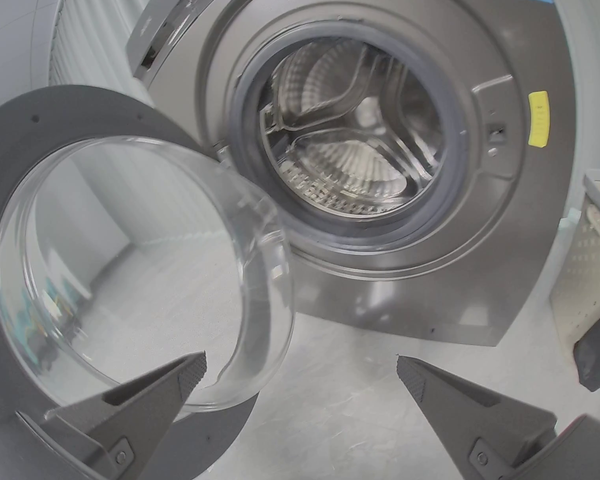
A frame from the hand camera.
[request] Please report the distance between the lens and the spot at pixel (x=258, y=82). Measure in inches.
[reply] 9.2 inches
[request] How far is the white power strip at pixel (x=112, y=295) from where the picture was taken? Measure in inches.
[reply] not in frame
[request] Estimate the real-world distance between the spot at pixel (x=469, y=173) and the spot at pixel (x=250, y=86). Measure in inches.
[reply] 11.4 inches
[request] please estimate depth for the drum at pixel (x=347, y=134)
Measure in inches.
[reply] 19.6 inches
